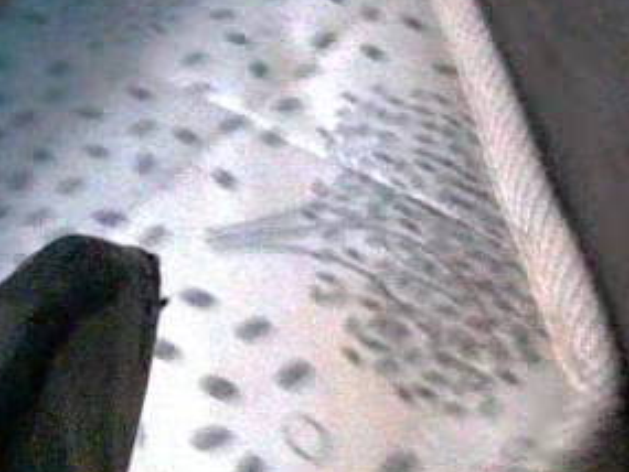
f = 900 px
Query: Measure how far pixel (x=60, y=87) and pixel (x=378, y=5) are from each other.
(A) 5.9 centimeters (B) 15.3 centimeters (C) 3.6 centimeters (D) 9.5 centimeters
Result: D
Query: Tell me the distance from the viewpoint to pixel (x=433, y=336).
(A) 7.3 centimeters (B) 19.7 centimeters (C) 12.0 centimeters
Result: B
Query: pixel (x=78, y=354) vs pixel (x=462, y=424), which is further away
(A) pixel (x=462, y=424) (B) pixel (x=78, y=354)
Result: A
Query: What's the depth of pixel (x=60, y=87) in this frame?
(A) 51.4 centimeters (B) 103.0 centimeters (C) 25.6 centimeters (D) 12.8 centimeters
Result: C
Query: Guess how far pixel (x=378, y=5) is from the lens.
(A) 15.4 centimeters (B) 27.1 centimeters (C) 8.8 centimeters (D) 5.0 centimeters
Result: B
